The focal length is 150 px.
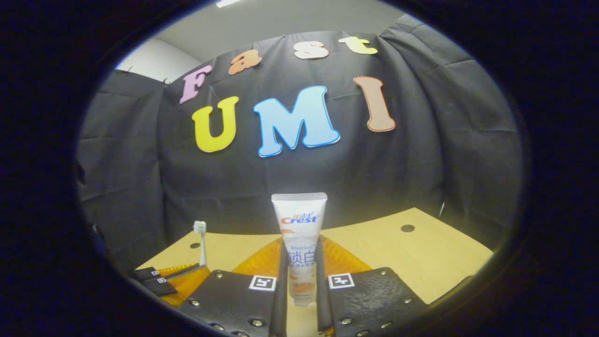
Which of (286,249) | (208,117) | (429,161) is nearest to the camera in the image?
(286,249)

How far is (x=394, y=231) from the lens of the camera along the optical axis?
0.409m

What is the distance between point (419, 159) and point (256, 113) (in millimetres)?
823

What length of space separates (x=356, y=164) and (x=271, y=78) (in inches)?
25.31

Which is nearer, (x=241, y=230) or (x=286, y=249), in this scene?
(x=286, y=249)

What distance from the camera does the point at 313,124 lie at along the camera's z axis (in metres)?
0.609

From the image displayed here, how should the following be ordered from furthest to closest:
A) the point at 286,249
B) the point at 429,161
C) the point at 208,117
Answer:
the point at 208,117 → the point at 429,161 → the point at 286,249

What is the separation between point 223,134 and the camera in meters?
0.673

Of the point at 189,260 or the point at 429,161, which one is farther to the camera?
the point at 429,161

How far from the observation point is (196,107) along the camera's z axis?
2.242 ft

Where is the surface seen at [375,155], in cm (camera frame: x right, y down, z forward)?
(31.9, -8.3, 58.3)

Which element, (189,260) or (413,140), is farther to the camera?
(413,140)

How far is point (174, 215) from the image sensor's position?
653mm

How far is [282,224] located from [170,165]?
0.997 meters

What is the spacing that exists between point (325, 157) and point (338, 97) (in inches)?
12.72

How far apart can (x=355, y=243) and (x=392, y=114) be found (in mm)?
636

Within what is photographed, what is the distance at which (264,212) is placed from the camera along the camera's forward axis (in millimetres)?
663

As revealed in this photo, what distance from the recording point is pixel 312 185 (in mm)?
624

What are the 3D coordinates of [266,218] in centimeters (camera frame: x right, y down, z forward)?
(-15.6, 24.7, 66.4)

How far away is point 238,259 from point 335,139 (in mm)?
621

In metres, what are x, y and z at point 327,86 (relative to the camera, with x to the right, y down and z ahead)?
(0.129, -0.454, 0.591)

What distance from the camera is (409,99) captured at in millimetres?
532

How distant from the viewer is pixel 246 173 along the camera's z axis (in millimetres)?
664
